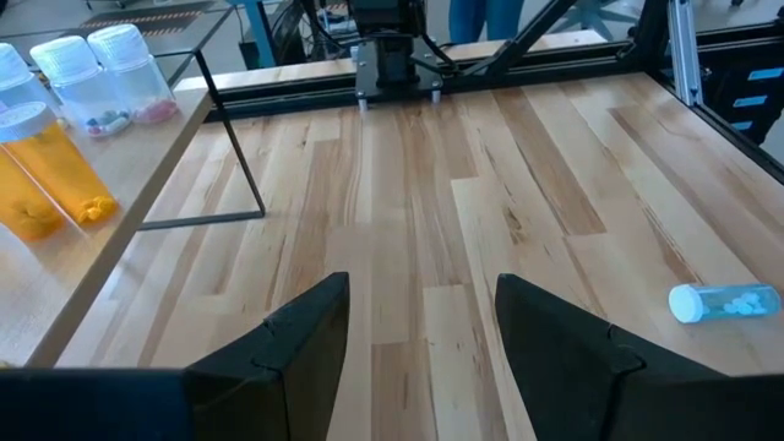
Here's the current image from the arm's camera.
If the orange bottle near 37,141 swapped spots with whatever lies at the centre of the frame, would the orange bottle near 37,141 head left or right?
Right.
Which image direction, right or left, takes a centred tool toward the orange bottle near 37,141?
Left.
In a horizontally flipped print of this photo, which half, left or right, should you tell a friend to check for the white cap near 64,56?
Right.
